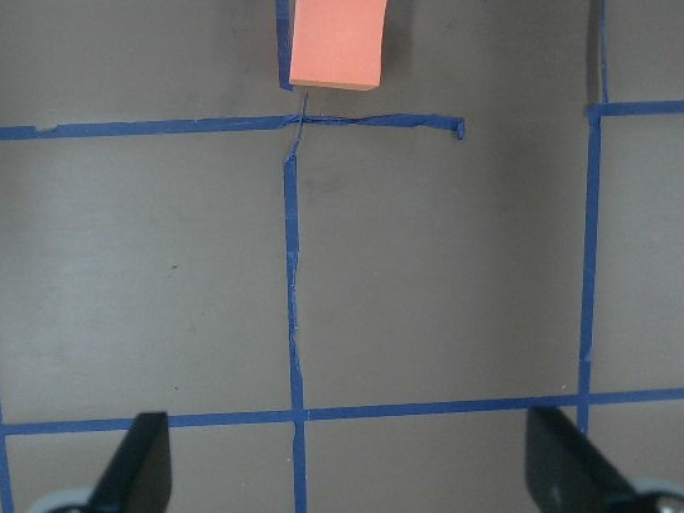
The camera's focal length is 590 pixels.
1. Compute the depth of the orange block in camera coordinates. (Unit: mm) Use a full sentence.
The orange block has a depth from the camera of 378 mm.
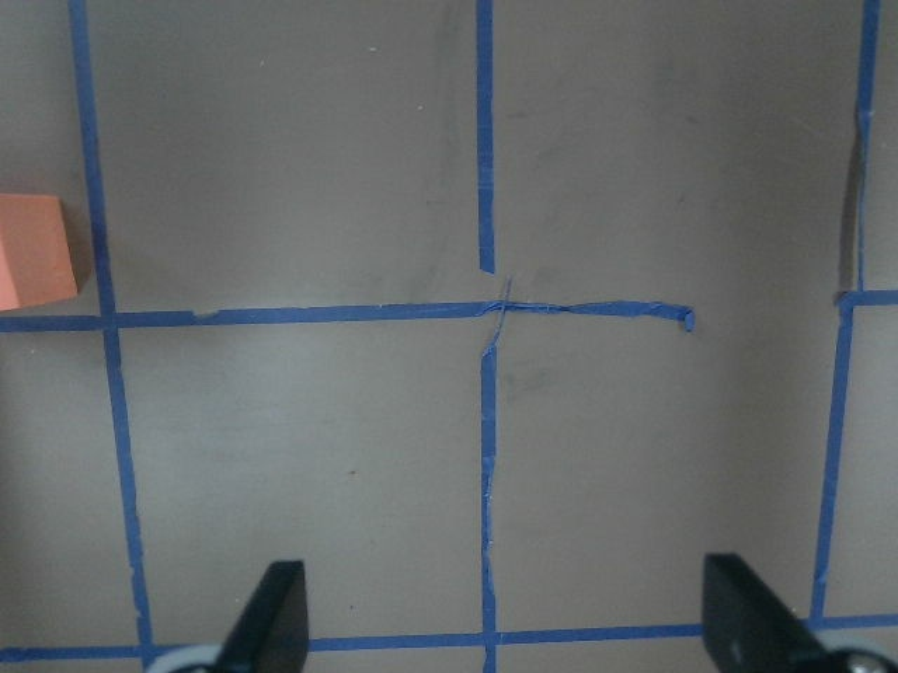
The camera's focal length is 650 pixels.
2. Compute the depth of the orange block in camera coordinates. (Unit: mm) Use a full sentence.
The orange block has a depth from the camera of 378 mm.
